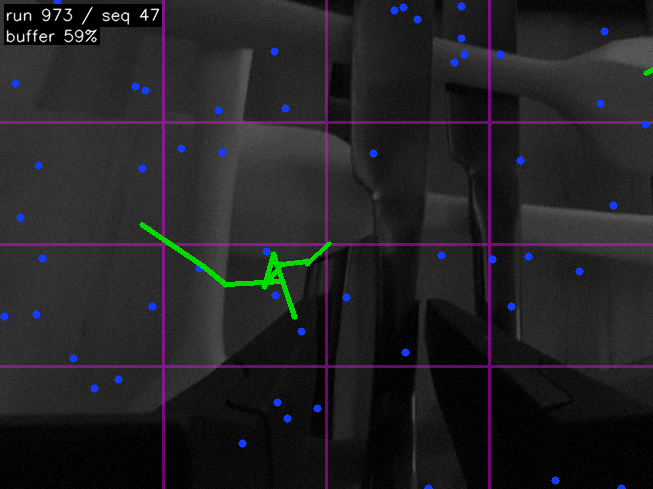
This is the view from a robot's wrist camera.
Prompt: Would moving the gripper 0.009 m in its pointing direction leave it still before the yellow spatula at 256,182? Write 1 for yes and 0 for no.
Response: 1

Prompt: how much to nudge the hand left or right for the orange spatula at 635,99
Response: right: 0.069 m

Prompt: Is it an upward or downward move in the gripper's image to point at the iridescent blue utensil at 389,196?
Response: up

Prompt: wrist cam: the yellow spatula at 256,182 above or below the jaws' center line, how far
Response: up: 0.027 m

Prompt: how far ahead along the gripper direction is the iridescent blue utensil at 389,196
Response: ~0.008 m

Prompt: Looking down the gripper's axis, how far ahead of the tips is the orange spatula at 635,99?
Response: ~0.028 m

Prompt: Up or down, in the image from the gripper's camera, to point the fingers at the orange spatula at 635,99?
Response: up

